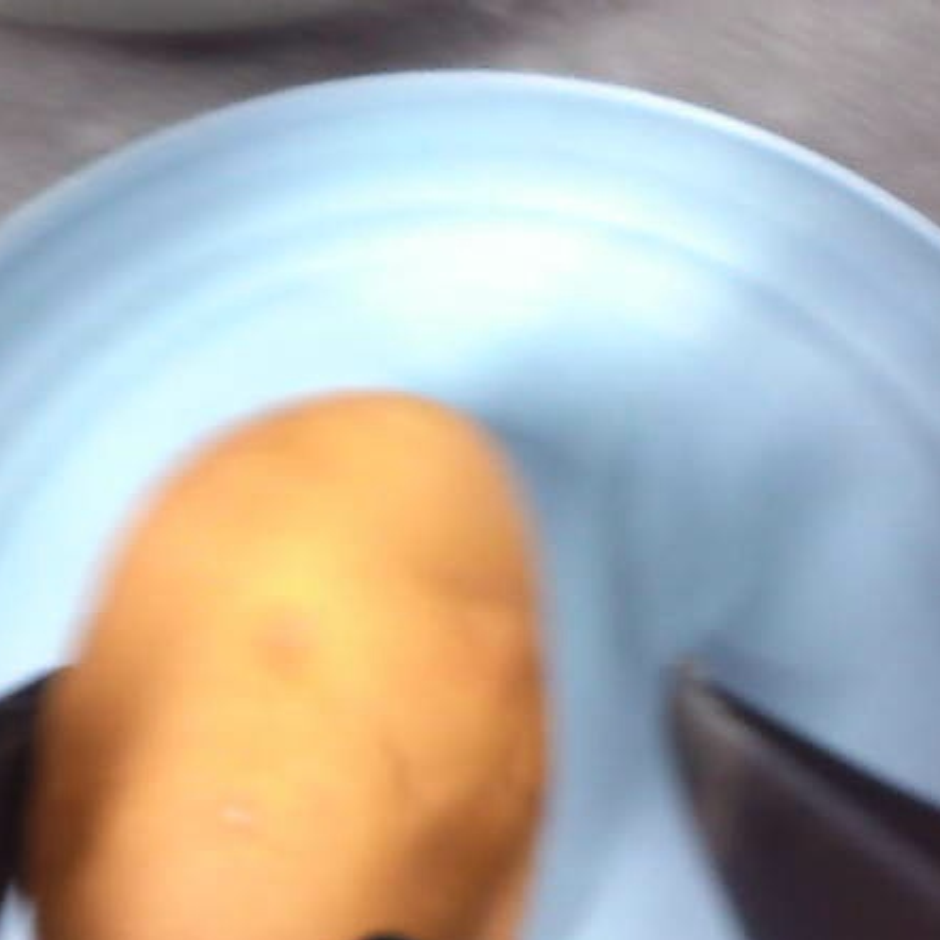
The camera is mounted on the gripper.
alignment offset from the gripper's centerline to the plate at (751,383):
Right: 59 mm; up: 37 mm
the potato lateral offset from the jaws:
Left: 7 mm
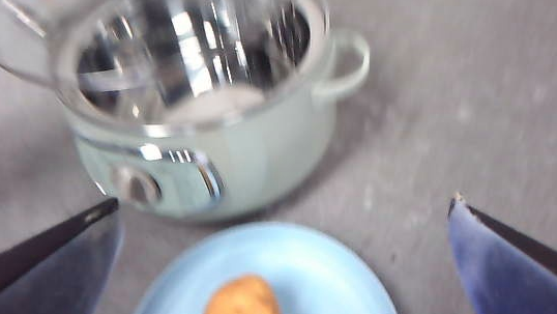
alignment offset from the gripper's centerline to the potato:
Left: 28 mm; down: 157 mm
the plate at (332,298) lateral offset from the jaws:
Right: 37 mm
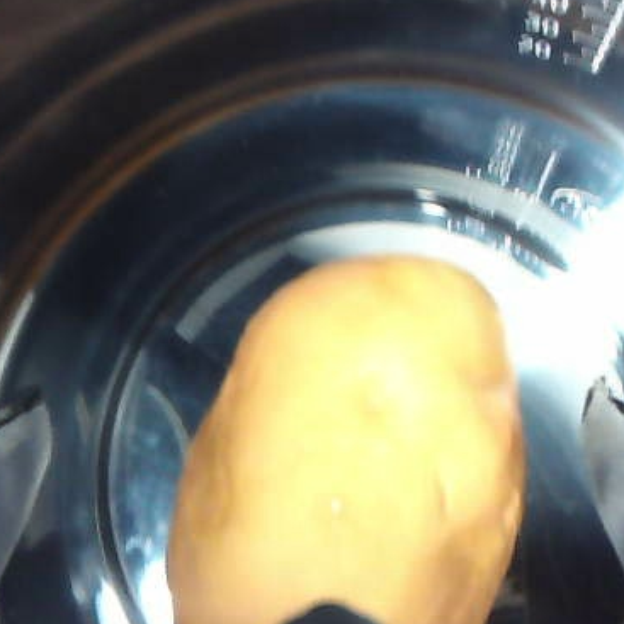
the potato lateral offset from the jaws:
Right: 6 mm
